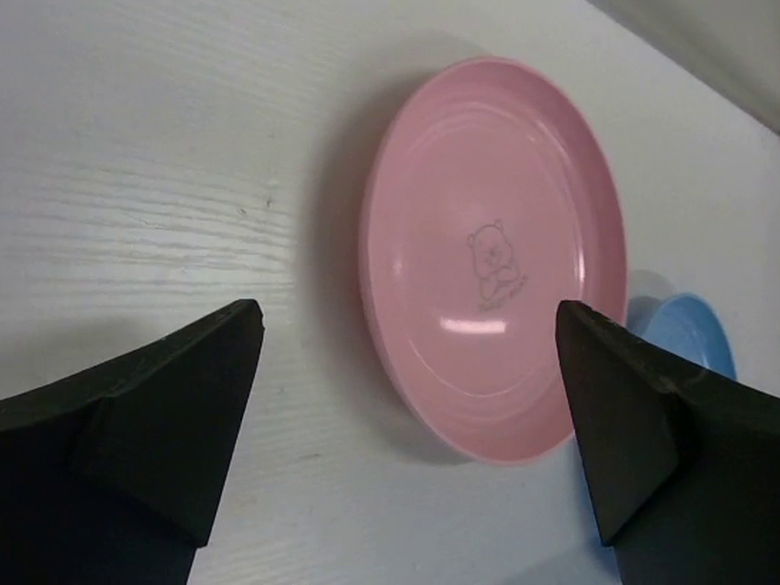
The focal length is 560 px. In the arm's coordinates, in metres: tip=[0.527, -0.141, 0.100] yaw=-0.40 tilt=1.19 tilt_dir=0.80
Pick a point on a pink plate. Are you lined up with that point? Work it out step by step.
Pink plate: at (493, 222)
Going straight down, the gripper lands at: (272, 320)
Offset right in the picture ≈ 0.119 m
Offset up in the picture ≈ 0.054 m
Picture right, in the arm's axes = (cos(yaw), sin(yaw)) = (cos(-0.40), sin(-0.40)) = (0.921, -0.389)
Picture up, in the arm's axes = (-sin(yaw), cos(yaw)) = (0.389, 0.921)
Move = offset right · picture right + offset up · picture up = 0.119 · (0.921, -0.389) + 0.054 · (0.389, 0.921) = (0.131, 0.003) m
Goal = tip + move = (0.527, -0.141) + (0.131, 0.003) = (0.658, -0.138) m
Length of the move = √(0.131² + 0.003²) = 0.131 m
Lined up (within 0.02 m)? 0.131 ≥ 0.02, so no
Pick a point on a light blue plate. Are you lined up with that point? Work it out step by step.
Light blue plate: at (682, 325)
Going straight down, the gripper lands at: (272, 320)
Offset right in the picture ≈ 0.347 m
Offset up in the picture ≈ 0.002 m
Picture right, in the arm's axes = (cos(yaw), sin(yaw)) = (cos(-0.40), sin(-0.40)) = (0.921, -0.389)
Picture up, in the arm's axes = (-sin(yaw), cos(yaw)) = (0.389, 0.921)
Move = offset right · picture right + offset up · picture up = 0.347 · (0.921, -0.389) + 0.002 · (0.389, 0.921) = (0.320, -0.133) m
Goal = tip + move = (0.527, -0.141) + (0.320, -0.133) = (0.847, -0.274) m
Length of the move = √(0.320² + (-0.133)²) = 0.347 m
Lined up (within 0.02 m)? 0.347 ≥ 0.02, so no
